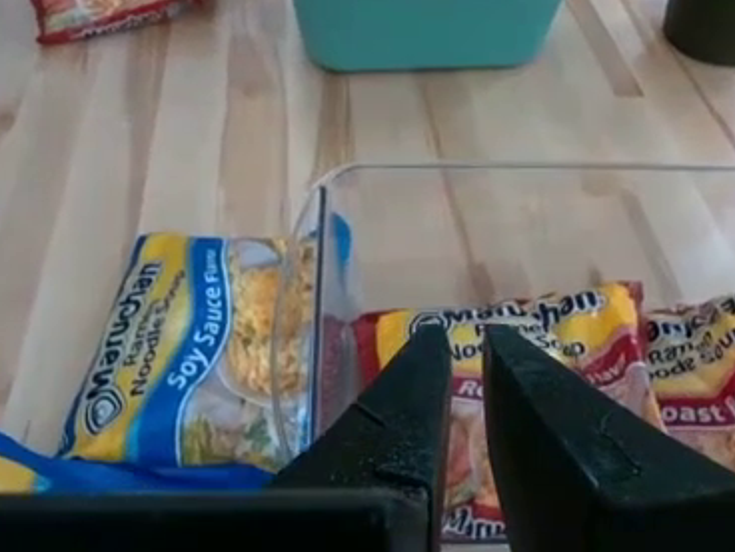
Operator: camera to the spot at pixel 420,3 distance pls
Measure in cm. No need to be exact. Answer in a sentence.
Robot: Relative to the camera, the spot at pixel 420,3 sits at a depth of 42 cm.
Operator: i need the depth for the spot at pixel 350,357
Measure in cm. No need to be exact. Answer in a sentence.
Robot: From the lens, the spot at pixel 350,357 is about 32 cm away.
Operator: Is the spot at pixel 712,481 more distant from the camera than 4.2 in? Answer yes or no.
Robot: no
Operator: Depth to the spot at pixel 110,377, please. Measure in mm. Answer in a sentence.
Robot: The depth of the spot at pixel 110,377 is 300 mm.
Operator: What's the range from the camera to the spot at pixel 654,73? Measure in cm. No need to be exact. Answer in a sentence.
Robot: From the lens, the spot at pixel 654,73 is about 48 cm away.
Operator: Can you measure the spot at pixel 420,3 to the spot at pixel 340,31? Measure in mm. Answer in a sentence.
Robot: The actual distance between the spot at pixel 420,3 and the spot at pixel 340,31 is close to 57 mm.
